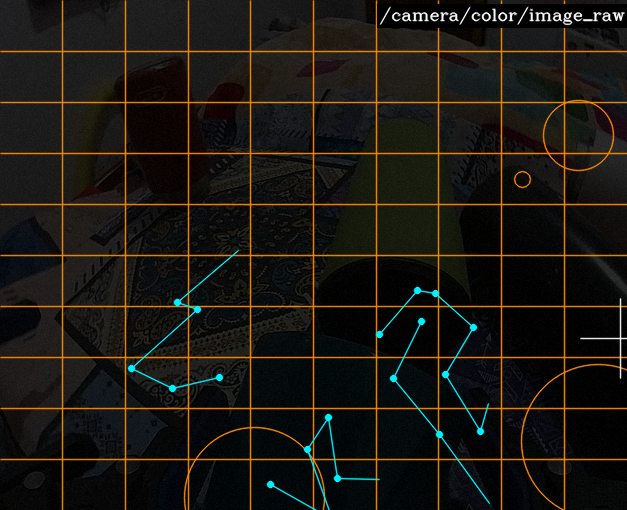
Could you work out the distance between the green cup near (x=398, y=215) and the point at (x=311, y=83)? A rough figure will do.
Roughly 18 inches
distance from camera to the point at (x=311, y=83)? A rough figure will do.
Roughly 21 inches
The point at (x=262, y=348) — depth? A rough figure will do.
Roughly 4 inches
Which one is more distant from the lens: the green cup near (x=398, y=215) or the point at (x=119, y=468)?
The green cup near (x=398, y=215)
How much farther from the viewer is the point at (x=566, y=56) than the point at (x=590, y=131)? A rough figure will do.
Roughly 26 inches
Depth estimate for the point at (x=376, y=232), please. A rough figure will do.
Roughly 5 inches
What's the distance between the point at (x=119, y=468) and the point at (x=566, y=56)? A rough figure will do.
Roughly 70 inches
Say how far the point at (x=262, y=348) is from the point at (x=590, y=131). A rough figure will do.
Roughly 23 inches
